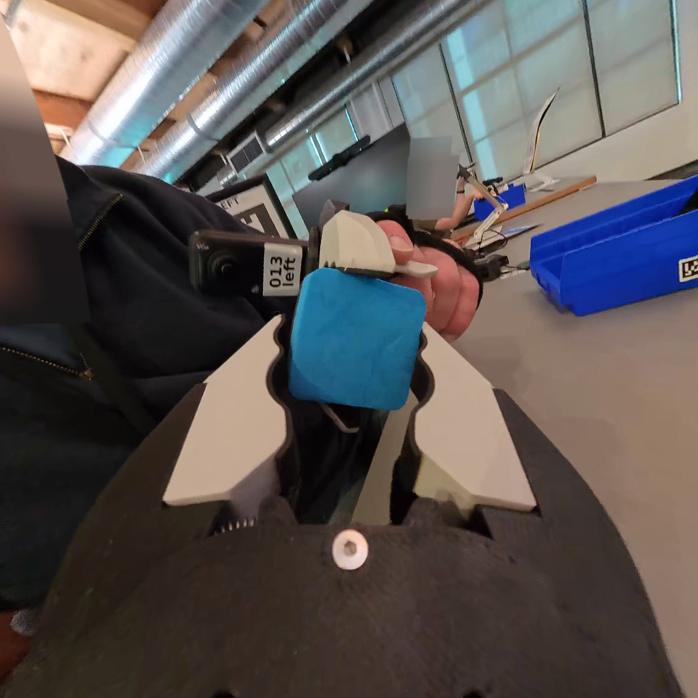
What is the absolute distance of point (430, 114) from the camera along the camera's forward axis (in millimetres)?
4320

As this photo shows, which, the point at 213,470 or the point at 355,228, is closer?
the point at 213,470

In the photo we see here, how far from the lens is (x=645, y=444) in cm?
23.3

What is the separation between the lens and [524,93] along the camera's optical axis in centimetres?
391.4

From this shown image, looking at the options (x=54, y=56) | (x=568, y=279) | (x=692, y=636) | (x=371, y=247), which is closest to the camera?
(x=371, y=247)

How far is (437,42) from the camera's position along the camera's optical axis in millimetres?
3954

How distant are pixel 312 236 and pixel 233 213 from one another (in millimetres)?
798

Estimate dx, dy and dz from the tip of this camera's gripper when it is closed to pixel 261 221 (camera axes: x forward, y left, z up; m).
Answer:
(0.738, 0.266, 0.374)

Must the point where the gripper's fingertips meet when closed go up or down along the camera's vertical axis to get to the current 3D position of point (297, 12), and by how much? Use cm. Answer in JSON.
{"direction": "up", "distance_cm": 293.1}

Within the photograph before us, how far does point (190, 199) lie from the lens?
0.36 metres

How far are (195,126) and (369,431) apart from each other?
4.31 meters

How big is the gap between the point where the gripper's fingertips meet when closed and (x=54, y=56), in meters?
4.33

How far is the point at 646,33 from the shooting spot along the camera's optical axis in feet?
11.00

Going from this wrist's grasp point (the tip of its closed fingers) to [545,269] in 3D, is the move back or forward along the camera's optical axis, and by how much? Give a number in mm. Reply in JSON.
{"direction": "forward", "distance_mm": 374}

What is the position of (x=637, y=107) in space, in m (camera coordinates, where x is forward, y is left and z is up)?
(3.620, -3.561, 2.982)

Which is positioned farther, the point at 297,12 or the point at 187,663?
the point at 297,12

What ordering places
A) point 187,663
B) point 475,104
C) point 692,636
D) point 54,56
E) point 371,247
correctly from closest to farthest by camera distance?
point 187,663 < point 371,247 < point 692,636 < point 54,56 < point 475,104

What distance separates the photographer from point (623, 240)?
1.223 feet

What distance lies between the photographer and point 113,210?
0.29 meters

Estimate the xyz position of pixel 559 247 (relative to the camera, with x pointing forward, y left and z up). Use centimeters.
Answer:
(56.6, -40.6, 19.7)

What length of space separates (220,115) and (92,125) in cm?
122.6

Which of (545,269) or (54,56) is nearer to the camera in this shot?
(545,269)

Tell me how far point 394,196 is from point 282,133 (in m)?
2.17

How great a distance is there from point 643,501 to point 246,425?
10.71 inches

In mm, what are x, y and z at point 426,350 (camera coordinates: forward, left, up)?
(108, -29, 0)

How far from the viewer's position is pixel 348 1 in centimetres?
253.4

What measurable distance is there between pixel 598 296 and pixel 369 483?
411mm
